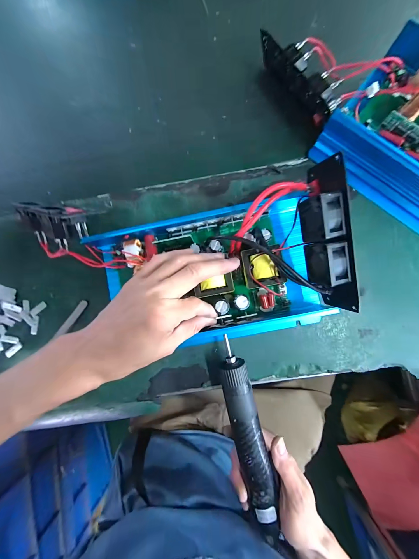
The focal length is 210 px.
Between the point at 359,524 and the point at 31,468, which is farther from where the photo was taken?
the point at 359,524

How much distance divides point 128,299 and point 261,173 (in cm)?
24.0

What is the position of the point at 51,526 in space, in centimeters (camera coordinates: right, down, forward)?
(-43.4, 67.8, 58.7)

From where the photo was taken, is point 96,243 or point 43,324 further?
point 43,324

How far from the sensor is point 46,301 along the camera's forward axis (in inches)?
11.80

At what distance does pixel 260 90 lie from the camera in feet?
1.001

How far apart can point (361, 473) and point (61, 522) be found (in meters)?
1.093

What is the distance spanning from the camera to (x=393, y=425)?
0.744 metres

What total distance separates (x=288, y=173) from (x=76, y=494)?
105.3cm

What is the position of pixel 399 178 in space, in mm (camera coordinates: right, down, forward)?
(222, -118, 249)

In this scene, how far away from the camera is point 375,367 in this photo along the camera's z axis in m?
0.269

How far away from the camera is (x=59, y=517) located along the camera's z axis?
612 mm

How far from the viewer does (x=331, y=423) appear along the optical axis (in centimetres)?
101.2

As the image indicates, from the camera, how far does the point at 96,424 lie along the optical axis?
2.738 ft

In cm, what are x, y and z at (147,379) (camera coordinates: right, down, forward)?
(-8.3, 13.4, 28.7)

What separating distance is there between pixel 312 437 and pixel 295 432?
0.128ft

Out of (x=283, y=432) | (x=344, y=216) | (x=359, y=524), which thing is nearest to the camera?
(x=344, y=216)

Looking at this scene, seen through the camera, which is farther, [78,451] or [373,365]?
[78,451]

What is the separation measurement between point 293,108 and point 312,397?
508 millimetres

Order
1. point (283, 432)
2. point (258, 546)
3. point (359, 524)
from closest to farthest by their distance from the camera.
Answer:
point (258, 546)
point (283, 432)
point (359, 524)

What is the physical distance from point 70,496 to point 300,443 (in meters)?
0.740

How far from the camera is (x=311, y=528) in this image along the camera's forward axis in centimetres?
23.2

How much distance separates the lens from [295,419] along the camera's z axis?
1.396 feet
